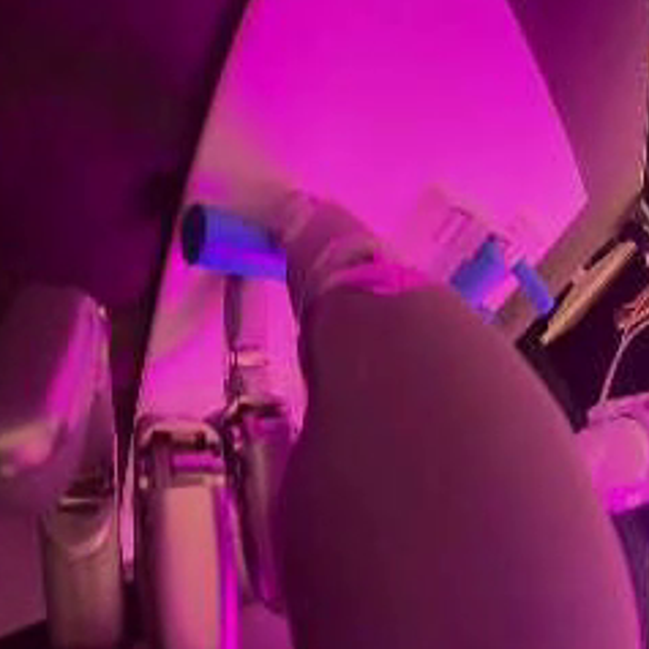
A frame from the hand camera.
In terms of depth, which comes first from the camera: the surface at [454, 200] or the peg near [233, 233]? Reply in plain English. In the depth comparison of the surface at [454, 200] and the peg near [233, 233], the closer one is the peg near [233, 233].
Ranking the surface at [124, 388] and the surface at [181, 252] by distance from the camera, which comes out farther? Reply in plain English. Comparing the surface at [181, 252] and the surface at [124, 388], the more distant object is the surface at [124, 388].
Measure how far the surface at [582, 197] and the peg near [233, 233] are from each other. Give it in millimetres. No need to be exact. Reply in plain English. Going straight from the surface at [582, 197] to the peg near [233, 233] covers 360 mm.
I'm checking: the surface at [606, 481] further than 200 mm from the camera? yes
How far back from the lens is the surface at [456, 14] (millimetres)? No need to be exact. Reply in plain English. Seen from the camera, the surface at [456, 14] lies at a depth of 103 mm.
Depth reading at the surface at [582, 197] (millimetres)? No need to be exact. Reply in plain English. The picture puts the surface at [582, 197] at a depth of 310 mm.
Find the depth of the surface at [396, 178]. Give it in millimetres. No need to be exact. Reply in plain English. From the lens, the surface at [396, 178] is about 144 mm away.
